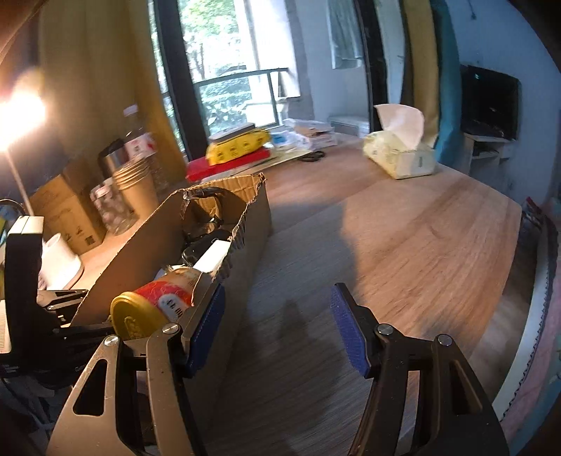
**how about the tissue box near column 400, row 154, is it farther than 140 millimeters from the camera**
Yes

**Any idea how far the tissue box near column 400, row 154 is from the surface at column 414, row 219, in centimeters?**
Roughly 12.1 centimeters

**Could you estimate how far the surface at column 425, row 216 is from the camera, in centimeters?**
Roughly 23.1 centimeters

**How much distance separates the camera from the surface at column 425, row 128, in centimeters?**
Roughly 71.6 centimeters

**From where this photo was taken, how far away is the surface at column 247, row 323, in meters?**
Roughly 0.172 meters

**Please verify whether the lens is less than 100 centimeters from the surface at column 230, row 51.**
No

